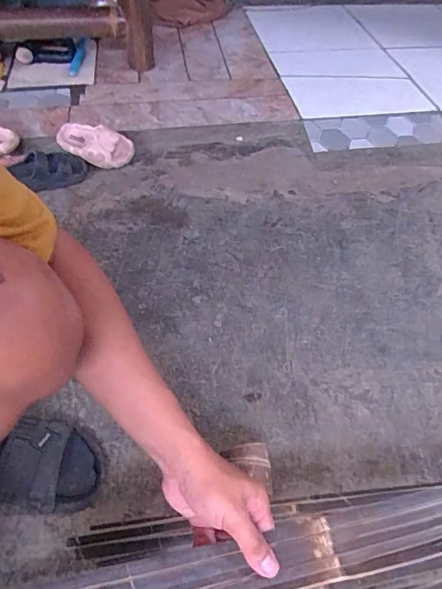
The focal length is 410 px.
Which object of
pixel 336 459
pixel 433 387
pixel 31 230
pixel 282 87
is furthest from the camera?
pixel 282 87

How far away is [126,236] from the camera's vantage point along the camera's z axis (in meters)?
0.878

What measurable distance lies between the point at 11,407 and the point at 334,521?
0.333 metres

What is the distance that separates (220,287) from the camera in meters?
0.815

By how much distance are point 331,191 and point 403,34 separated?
900 millimetres

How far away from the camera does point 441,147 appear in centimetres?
112.7

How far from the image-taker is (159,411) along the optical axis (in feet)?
1.313

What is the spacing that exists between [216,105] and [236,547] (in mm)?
1064

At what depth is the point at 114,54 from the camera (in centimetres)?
126.0

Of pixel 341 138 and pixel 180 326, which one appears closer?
pixel 180 326

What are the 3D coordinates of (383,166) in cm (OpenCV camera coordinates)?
(41.6, -32.8, 105.8)

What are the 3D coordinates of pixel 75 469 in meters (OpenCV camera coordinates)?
(-0.197, 0.238, 0.560)

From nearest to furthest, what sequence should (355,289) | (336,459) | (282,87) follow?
(336,459)
(355,289)
(282,87)

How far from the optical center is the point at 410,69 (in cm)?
136.8

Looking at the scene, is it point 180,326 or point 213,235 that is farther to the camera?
point 213,235

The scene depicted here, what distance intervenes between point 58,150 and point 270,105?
58.0 cm

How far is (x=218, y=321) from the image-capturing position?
762mm

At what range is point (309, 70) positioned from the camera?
1277mm

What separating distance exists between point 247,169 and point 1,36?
81.6 cm

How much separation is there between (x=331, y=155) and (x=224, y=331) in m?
0.597

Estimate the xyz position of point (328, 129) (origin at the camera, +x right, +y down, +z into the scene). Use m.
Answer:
(0.290, -0.444, 1.116)

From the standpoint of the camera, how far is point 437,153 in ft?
3.651

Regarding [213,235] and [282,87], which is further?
[282,87]
